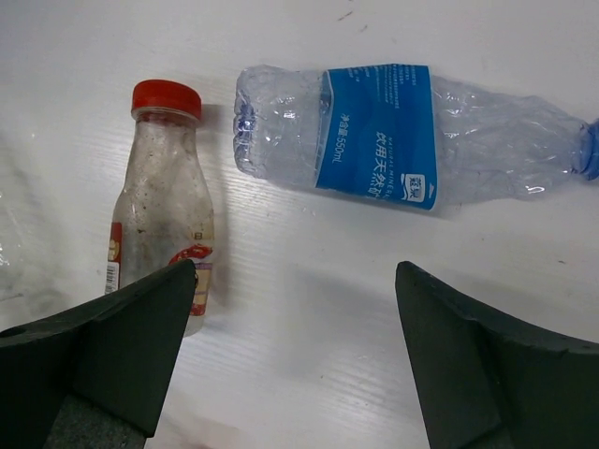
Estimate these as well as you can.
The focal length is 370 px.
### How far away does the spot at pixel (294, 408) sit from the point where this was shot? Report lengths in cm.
About 23.5 cm.

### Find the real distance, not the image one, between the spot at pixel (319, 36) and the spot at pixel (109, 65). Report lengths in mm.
My estimate is 146 mm.

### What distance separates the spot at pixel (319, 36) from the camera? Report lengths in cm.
About 23.5 cm from the camera.

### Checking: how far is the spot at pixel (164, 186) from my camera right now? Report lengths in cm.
Looks like 20.5 cm.

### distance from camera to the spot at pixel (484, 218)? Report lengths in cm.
Depth: 22.2 cm.

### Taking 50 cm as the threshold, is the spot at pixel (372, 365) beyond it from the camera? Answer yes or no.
no

